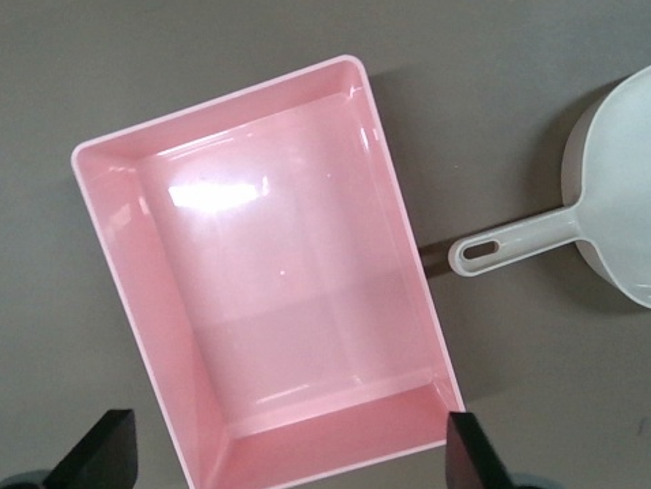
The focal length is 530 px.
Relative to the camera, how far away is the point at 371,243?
51.5 cm

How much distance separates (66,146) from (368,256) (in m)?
0.315

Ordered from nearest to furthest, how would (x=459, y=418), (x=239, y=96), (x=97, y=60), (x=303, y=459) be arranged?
(x=459, y=418) < (x=239, y=96) < (x=303, y=459) < (x=97, y=60)

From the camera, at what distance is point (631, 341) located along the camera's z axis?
523 mm

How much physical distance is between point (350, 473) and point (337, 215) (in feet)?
0.874

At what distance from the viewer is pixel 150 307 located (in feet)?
1.520

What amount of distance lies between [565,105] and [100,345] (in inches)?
20.29

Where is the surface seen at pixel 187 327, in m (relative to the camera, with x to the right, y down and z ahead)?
(-0.137, 0.082, 0.522)

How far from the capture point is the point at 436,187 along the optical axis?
1.675 feet

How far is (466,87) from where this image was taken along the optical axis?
1.638 ft

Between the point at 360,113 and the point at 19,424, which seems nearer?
the point at 360,113

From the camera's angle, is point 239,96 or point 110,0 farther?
point 110,0

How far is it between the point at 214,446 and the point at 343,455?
0.129 m

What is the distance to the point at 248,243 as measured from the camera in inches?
20.40

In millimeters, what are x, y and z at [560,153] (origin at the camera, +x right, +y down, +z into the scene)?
(225, -87, 505)

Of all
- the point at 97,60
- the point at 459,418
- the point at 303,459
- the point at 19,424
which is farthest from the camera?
the point at 19,424

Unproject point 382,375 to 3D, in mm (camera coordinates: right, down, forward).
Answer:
(57, 131, 530)

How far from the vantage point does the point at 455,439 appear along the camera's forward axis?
0.139m

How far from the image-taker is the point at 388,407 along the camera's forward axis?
20.15 inches

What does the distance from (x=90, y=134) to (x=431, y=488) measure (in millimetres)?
495

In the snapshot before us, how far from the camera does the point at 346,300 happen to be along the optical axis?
52.2 cm

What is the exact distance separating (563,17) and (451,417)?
47.2 centimetres
